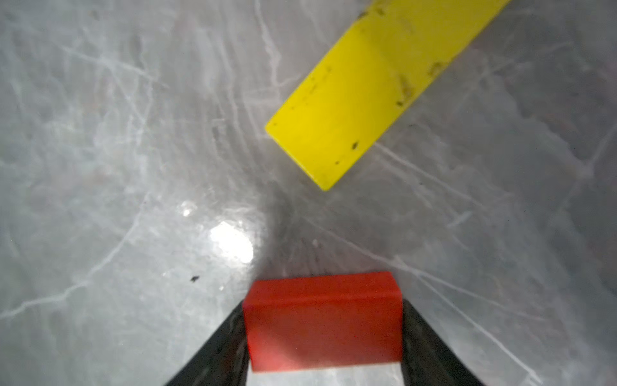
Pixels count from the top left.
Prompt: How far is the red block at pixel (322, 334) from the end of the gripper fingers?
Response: 1.5 centimetres

